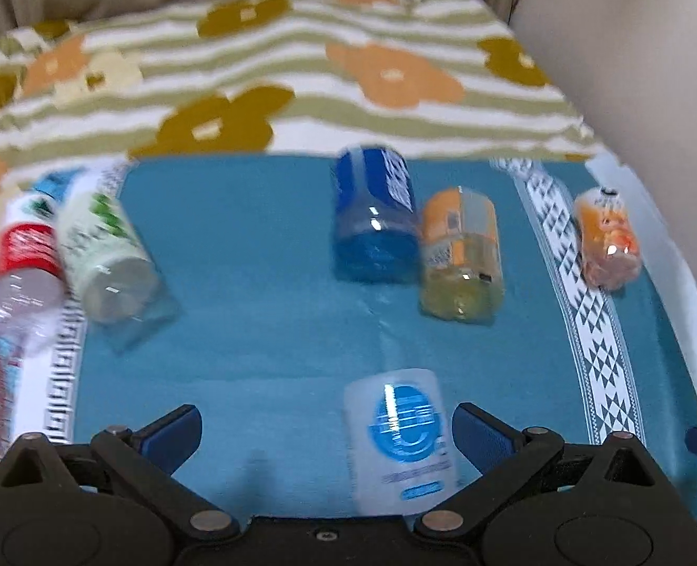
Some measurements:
Seen from the camera, the surface at (x=409, y=508) lies at a depth of 16.8 cm.
Of the surface at (x=138, y=469) and the surface at (x=28, y=239), the one nearer the lens is the surface at (x=138, y=469).
The distance from the camera to the surface at (x=497, y=439) is 10.5 cm.
The distance of the surface at (x=13, y=310) from the surface at (x=409, y=508) is about 29.9 cm.
Relative to the surface at (x=13, y=310), the surface at (x=635, y=391) is further back by 5.6 cm.
Straight-line distance, the surface at (x=28, y=239) to the surface at (x=138, y=469): 26.2 cm.
As far as I can tell, the surface at (x=398, y=346) is 27.1 cm from the camera.
